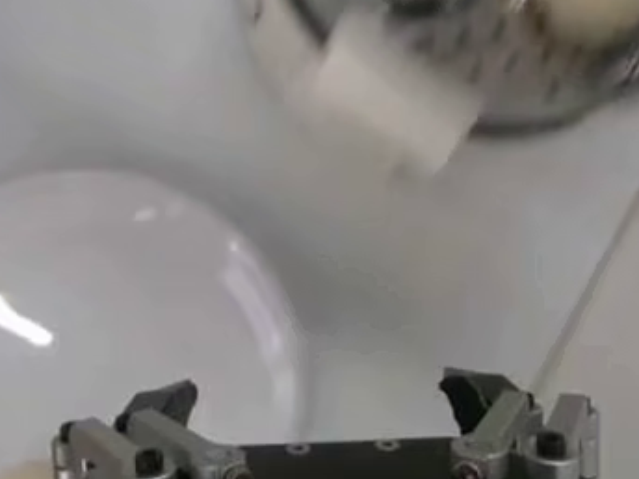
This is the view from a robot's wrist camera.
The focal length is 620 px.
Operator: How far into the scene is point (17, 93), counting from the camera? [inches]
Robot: 17.3 inches.
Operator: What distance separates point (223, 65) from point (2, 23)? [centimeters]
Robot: 16.3 centimeters.
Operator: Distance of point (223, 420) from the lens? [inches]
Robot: 18.4 inches.
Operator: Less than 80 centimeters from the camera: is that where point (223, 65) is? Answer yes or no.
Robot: Yes.
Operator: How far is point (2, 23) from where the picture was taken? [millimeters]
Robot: 437 millimeters.
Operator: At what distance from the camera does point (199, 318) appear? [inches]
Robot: 18.3 inches.
